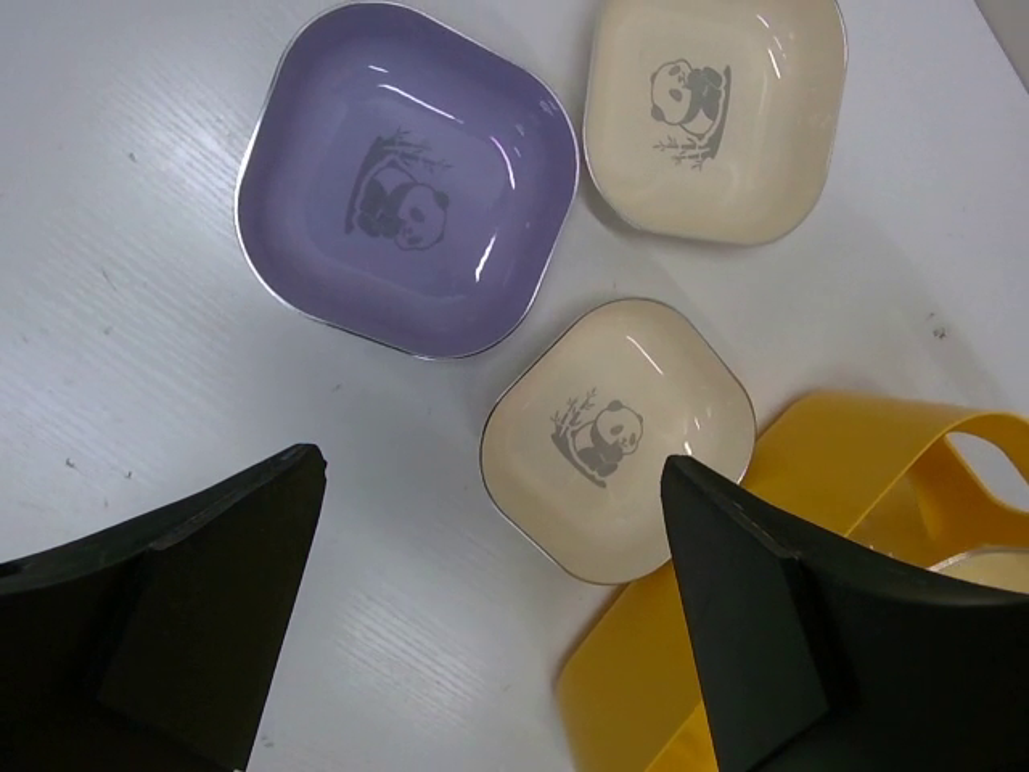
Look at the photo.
Please work out how wide the lavender plate at [409, 177] is. 14.3 centimetres
I'd like to know the distance between the cream plate at [631, 393] and the lavender plate at [409, 177]. 17.2 centimetres
